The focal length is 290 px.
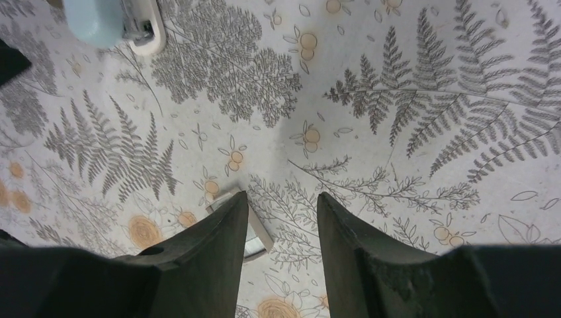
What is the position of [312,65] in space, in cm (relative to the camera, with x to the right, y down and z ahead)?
(1.9, -6.2, 18.2)

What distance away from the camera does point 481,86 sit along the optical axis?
0.156 meters

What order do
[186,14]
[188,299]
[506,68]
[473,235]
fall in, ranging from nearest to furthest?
[188,299] → [506,68] → [473,235] → [186,14]

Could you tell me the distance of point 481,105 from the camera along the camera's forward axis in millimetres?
158

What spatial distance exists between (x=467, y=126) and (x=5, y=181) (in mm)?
454

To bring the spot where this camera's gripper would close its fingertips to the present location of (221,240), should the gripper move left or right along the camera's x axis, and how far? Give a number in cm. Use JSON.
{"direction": "left", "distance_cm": 1.8}

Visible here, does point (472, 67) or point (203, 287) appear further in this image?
point (472, 67)

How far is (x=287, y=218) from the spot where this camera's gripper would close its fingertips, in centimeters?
7.3

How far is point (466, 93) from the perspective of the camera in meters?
0.159

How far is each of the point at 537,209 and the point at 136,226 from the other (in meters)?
0.311

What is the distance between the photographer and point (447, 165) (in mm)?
173

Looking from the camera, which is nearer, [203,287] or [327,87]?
[203,287]

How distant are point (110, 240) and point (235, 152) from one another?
0.606 ft

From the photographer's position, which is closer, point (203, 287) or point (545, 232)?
point (203, 287)

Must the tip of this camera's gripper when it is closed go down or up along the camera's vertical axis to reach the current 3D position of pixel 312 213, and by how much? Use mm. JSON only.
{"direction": "down", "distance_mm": 19}

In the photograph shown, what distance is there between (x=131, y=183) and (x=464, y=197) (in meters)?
0.265

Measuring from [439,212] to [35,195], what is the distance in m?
0.396

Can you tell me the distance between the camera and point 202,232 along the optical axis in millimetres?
89

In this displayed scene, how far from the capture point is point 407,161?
17.9 centimetres

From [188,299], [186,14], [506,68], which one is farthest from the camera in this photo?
[186,14]

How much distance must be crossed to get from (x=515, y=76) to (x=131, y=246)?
33.3 centimetres

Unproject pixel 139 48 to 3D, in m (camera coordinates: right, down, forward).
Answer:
(-0.106, -0.083, 0.208)

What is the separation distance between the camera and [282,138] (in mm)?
202

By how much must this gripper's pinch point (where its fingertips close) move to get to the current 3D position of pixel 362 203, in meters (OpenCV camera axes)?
(0.055, 0.010, 0.047)

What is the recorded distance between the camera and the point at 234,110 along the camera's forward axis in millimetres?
207

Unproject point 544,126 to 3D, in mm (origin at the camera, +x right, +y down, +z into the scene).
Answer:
(140, -19, 152)

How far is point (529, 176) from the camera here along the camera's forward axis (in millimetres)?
160
